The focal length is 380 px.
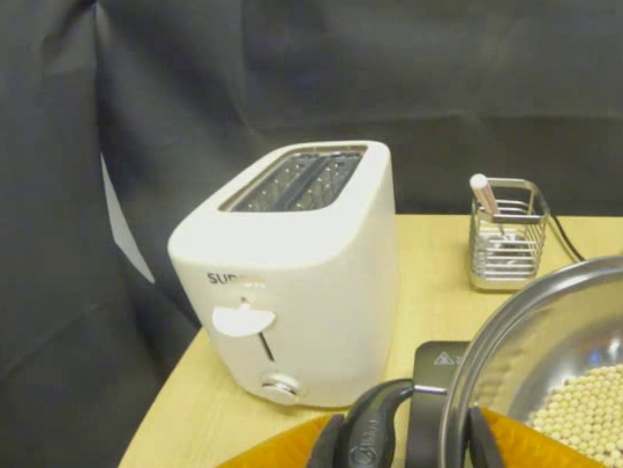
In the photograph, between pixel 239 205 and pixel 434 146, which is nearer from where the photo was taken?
pixel 239 205

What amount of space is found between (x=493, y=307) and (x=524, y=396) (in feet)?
0.679

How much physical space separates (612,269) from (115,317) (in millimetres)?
703

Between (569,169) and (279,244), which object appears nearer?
(279,244)

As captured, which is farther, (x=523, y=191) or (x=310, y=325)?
(x=523, y=191)

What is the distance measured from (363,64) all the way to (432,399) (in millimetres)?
496

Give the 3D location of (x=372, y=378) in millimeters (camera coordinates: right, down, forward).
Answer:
(42, 128, 266)

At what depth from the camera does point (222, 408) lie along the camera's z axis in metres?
0.291

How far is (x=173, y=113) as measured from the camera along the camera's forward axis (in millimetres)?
599

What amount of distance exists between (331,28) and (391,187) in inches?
12.84

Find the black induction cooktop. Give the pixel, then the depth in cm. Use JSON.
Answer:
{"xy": [438, 363], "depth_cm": 24.1}

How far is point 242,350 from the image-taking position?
0.239m

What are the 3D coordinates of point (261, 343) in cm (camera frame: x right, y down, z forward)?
(-3.5, 7.8, 22.7)

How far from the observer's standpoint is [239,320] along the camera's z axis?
203 millimetres

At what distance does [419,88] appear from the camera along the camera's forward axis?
490mm

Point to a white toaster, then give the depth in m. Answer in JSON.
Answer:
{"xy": [292, 274], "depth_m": 0.194}

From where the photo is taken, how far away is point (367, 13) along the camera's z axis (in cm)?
44.9

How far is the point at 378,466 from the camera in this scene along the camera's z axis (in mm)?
104

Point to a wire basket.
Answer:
[505,235]

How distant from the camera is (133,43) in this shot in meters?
0.542
